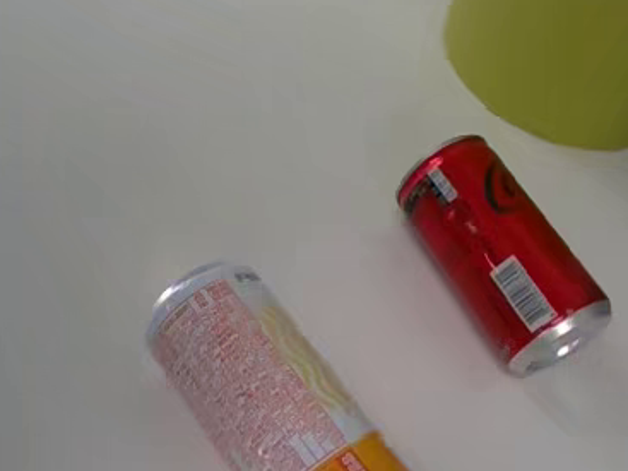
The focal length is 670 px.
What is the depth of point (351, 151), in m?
0.37
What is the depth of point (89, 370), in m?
0.28
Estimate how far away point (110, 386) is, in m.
0.28
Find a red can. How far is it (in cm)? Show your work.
Location: (529, 295)
Edge pixels: (434, 153), (571, 352)
Size in pixels = √((571 − 434)² + (352 − 153)²) = 242 px
True size ≈ 11.1 cm
Distance = focal length × true size / size in pixels = 670 × 11.1 / 242 = 30.7 cm
